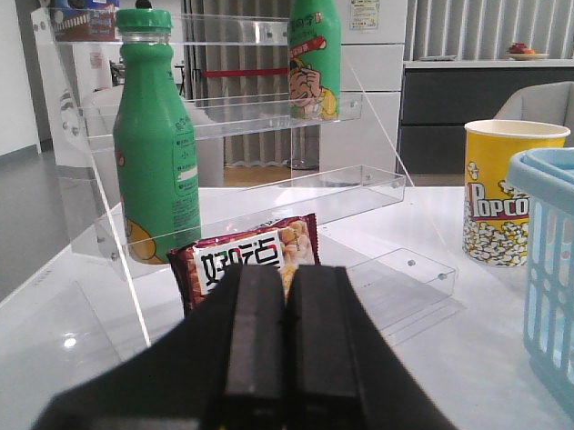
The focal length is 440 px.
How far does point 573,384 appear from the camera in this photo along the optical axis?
0.347 metres

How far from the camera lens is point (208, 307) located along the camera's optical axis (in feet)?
0.307

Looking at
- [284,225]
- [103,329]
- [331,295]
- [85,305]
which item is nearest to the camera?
[331,295]

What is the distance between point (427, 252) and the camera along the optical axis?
2.112ft

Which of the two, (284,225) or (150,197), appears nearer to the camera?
(150,197)

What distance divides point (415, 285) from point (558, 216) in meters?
0.249

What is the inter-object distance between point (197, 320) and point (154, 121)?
11.44 inches

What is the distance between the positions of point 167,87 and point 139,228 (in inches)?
4.65

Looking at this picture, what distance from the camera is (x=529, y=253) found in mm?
387

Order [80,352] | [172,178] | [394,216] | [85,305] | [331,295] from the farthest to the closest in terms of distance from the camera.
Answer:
[394,216], [85,305], [80,352], [172,178], [331,295]

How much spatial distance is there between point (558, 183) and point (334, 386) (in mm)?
297

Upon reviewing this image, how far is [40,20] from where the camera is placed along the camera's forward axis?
437 mm

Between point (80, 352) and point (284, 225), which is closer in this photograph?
point (284, 225)

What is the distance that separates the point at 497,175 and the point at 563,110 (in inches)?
50.77

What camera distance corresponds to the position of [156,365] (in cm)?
7.3

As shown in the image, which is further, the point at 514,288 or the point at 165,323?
the point at 514,288

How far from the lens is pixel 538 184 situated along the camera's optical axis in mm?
325

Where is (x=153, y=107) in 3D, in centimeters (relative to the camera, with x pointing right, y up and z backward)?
(-10.5, 8.5, -34.9)

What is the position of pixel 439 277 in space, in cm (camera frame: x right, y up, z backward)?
(18.9, -7.7, -55.8)

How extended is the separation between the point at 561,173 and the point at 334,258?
352mm

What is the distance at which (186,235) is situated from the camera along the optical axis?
38.2 cm

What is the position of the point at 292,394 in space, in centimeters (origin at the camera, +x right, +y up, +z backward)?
(0.1, -2.9, -7.3)

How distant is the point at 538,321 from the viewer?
15.24 inches
